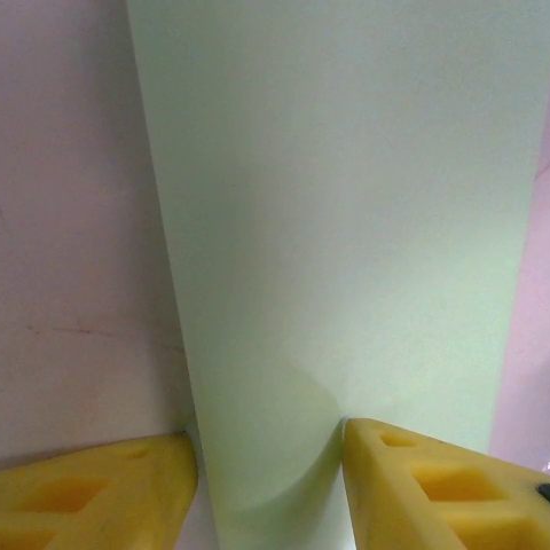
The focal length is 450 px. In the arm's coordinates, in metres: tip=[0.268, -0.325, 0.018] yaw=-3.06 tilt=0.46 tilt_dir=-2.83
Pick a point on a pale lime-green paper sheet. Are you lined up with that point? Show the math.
Pale lime-green paper sheet: pixel (337, 206)
Going straight down, the gripper lands at: (253, 442)
Gap right in the picture ≈ 0.017 m
Gap up in the picture ≈ 0.048 m
Picture right, in the arm's axes = (cos(yaw), sin(yaw)) = (cos(-3.06), sin(-3.06)) = (-0.997, -0.082)
Picture up, in the arm's axes = (-sin(yaw), cos(yaw)) = (0.082, -0.997)
Move = gap right × picture right + gap up × picture up = 0.017 × (-0.997, -0.082) + 0.048 × (0.082, -0.997) = (-0.013, -0.049) m
New position = tip + move = (0.268, -0.325) + (-0.013, -0.049) = (0.255, -0.374) m
Distance to move = √((-0.013)² + (-0.049)²) = 0.051 m
Lined up (within 0.02 m)? 0.051 ≥ 0.02, so no
